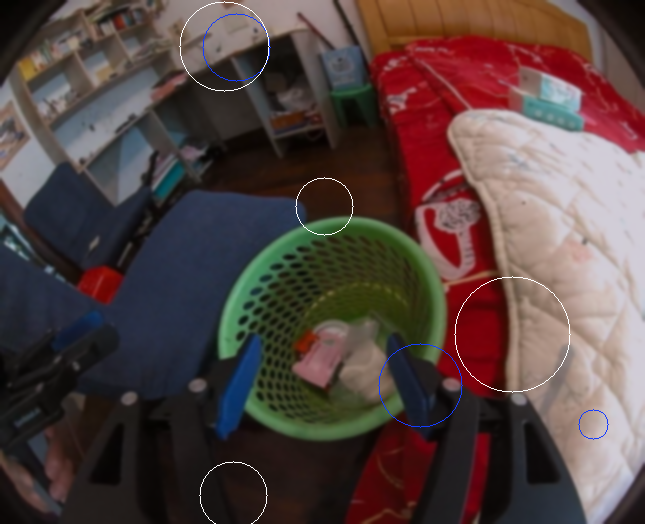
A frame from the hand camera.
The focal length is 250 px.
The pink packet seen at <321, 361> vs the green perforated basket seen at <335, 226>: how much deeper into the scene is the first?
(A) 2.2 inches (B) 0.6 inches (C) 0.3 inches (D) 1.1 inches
A

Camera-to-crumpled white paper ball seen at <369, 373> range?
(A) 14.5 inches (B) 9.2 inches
A

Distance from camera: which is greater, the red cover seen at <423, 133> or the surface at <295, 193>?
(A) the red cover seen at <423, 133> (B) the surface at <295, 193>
B

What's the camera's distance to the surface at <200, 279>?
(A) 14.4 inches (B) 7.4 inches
A

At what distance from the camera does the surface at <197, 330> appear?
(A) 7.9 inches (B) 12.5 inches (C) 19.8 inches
B

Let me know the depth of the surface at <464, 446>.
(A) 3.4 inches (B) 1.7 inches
B

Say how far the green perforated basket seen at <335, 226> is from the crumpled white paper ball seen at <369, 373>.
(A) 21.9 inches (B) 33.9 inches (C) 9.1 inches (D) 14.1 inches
C

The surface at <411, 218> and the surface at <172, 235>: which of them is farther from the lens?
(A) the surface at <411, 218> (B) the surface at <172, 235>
B

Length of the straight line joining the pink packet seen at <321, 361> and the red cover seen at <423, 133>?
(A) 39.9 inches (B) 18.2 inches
B

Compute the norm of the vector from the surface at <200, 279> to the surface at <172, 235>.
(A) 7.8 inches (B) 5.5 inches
A

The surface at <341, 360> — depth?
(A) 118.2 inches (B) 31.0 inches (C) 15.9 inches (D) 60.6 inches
C

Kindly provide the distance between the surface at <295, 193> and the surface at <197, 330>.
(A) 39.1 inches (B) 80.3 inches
A

